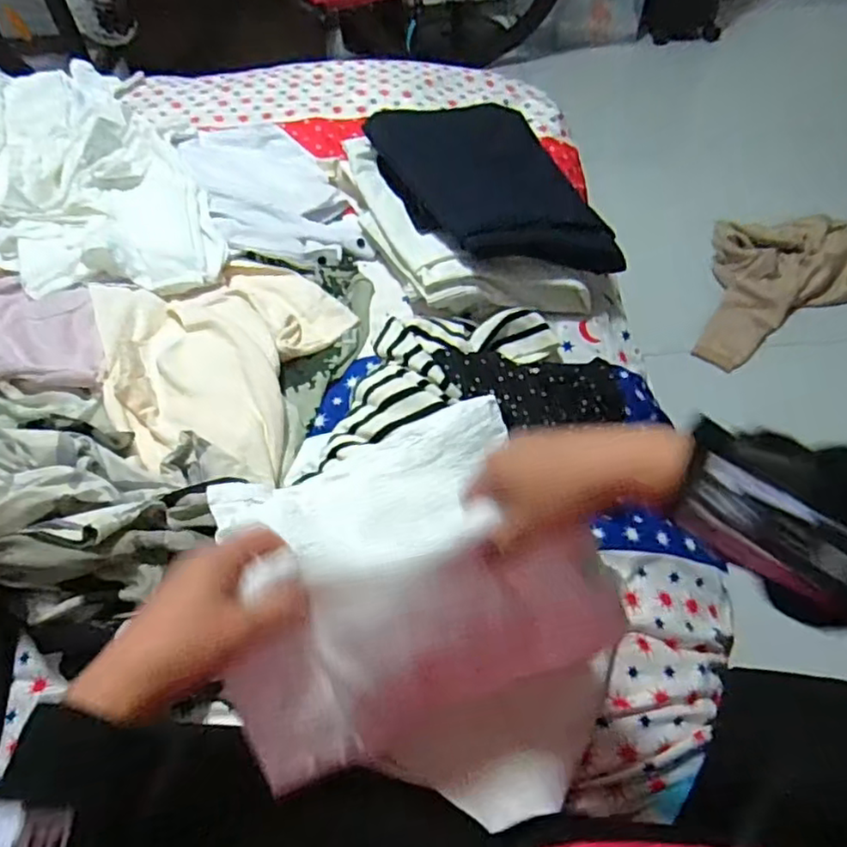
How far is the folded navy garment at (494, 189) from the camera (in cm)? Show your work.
Edges: (365, 122), (625, 269)
Real size ≈ 38.7 cm
Size in pixels = √((625 - 365)² + (269 - 122)²) = 299 px
Focal length ≈ 660 px
Depth = focal length × real size / size in pixels = 660 × 38.7 / 299 = 85.4 cm
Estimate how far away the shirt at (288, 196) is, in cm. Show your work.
Edges: (178, 145), (372, 257)
Real size ≈ 30.7 cm
Size in pixels = √((372 - 178)² + (257 - 145)²) = 224 px
Depth = focal length × real size / size in pixels = 660 × 30.7 / 224 = 90.5 cm
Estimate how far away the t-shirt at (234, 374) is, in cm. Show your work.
Edges: (95, 321), (357, 321)
Real size ≈ 28.7 cm
Size in pixels = 357 - 95 = 262 px
Depth = focal length × real size / size in pixels = 660 × 28.7 / 262 = 72.3 cm
